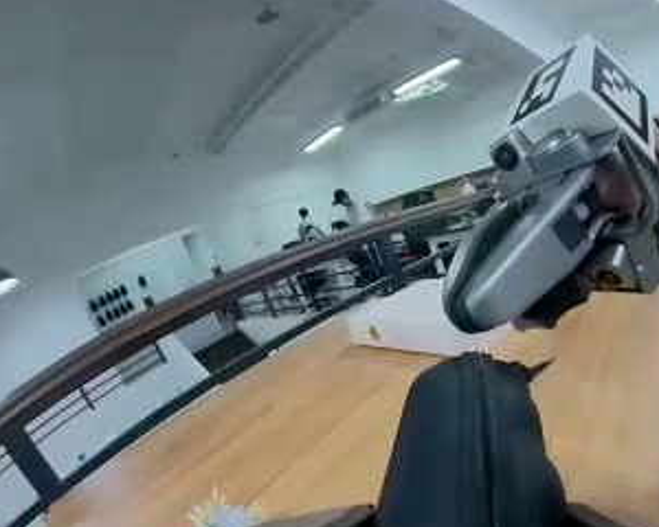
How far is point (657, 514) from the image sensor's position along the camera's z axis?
104 millimetres

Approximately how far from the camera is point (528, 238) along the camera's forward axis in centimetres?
13.5

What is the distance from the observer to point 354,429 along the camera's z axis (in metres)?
0.395

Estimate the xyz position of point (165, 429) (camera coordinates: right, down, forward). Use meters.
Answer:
(-0.371, 0.323, 0.679)

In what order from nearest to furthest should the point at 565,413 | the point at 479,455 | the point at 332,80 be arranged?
the point at 479,455
the point at 565,413
the point at 332,80

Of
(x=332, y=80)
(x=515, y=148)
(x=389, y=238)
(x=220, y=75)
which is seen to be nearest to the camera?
(x=515, y=148)

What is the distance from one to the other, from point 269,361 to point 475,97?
5.343 meters

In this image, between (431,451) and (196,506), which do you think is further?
(196,506)

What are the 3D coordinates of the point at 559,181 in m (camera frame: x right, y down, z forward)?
(0.118, -0.052, 0.152)

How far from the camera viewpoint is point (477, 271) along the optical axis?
15.1 centimetres

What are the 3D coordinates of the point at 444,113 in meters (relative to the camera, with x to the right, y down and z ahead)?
(1.670, -2.505, 5.151)

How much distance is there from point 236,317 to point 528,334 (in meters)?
5.981

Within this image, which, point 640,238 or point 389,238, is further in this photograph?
point 389,238

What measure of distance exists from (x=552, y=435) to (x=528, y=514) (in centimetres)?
23.8

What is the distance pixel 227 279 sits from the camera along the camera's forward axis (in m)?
0.981

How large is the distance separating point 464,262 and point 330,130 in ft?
21.166

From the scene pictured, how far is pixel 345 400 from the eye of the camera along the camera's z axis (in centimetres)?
48.2

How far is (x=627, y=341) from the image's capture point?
12.25 inches

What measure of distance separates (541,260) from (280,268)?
96.1 cm

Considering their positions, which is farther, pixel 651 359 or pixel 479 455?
pixel 651 359

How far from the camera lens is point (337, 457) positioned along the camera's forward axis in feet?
1.153

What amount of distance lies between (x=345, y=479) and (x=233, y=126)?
5.762m

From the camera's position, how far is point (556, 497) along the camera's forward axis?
0.233 ft
